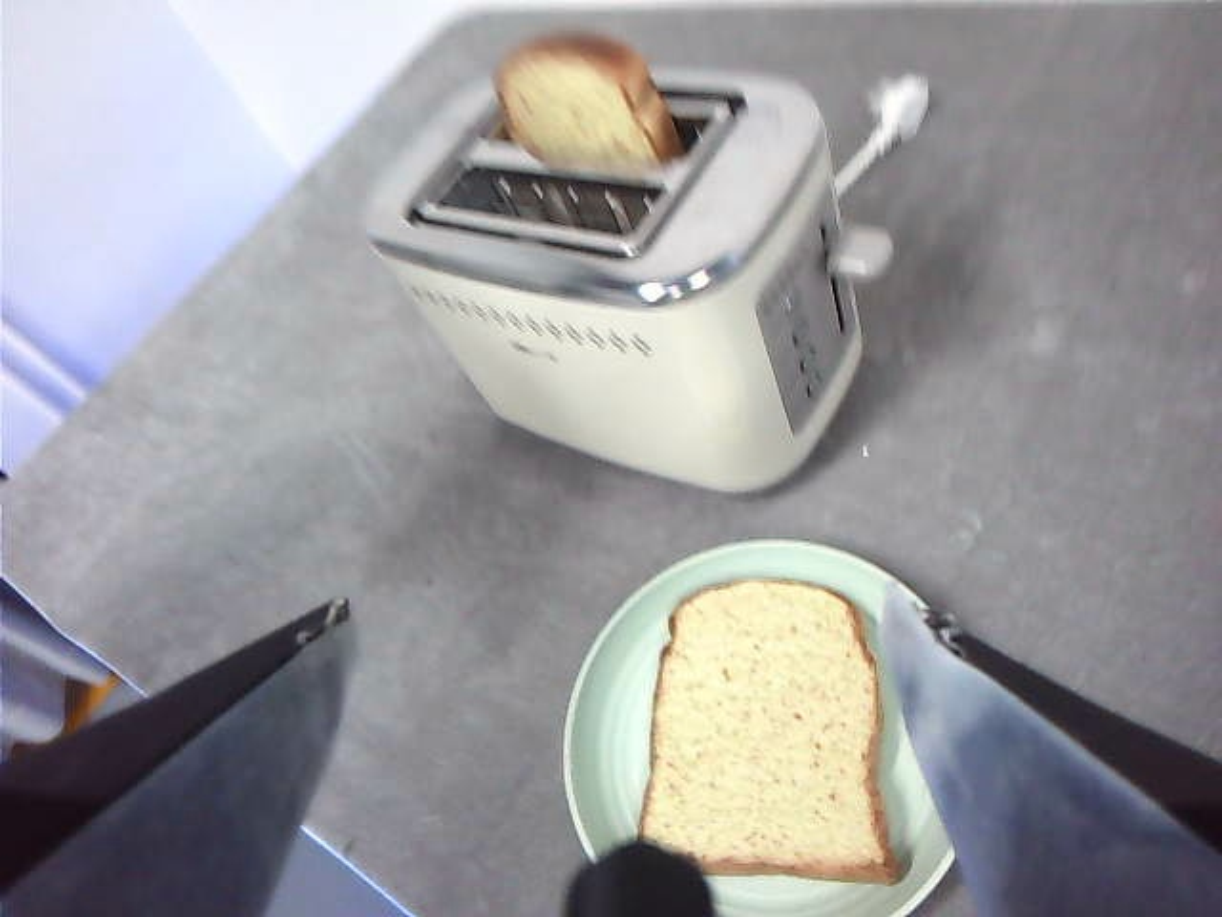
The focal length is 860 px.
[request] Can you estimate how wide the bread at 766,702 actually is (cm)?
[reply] 10.9
